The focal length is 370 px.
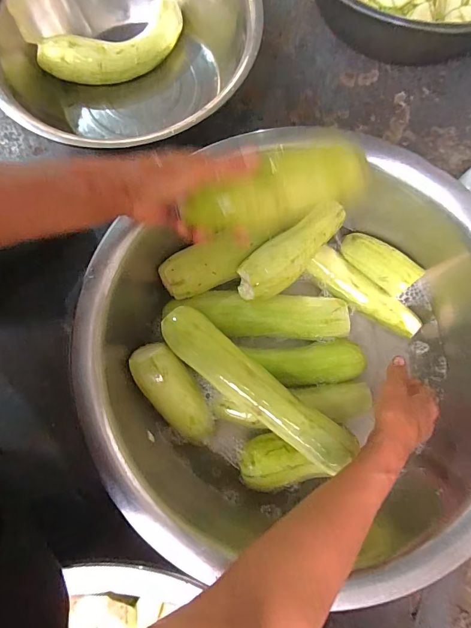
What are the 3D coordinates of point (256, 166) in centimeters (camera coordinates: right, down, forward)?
(1.8, -12.9, 32.0)

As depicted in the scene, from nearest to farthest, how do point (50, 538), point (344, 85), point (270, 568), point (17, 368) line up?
point (270, 568), point (50, 538), point (17, 368), point (344, 85)

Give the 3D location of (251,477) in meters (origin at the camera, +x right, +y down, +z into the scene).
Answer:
(0.021, 0.210, 0.472)

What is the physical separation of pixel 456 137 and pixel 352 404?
19.07 inches

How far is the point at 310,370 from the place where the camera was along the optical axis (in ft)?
1.648

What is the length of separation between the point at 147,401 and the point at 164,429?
0.045 meters

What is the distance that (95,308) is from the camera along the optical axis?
0.428 m

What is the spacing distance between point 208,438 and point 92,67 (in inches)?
24.34

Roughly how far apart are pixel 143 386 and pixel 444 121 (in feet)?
2.125

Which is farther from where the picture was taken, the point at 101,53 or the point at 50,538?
the point at 101,53

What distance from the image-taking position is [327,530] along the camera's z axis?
1.016 feet

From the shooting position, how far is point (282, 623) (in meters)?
0.256

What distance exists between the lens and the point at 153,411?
493 mm

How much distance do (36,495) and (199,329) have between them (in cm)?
31.9

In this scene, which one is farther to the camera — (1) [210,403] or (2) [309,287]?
(2) [309,287]

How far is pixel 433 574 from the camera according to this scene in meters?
0.362

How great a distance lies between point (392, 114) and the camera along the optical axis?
0.626 metres

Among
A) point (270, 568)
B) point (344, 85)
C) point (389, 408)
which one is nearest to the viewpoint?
point (270, 568)

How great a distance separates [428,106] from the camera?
628 mm

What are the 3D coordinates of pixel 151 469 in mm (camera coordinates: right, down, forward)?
(-100, 187, 439)

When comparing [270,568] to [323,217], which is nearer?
[270,568]

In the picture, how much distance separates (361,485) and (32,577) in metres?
0.391

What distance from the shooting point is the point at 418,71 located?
630 mm
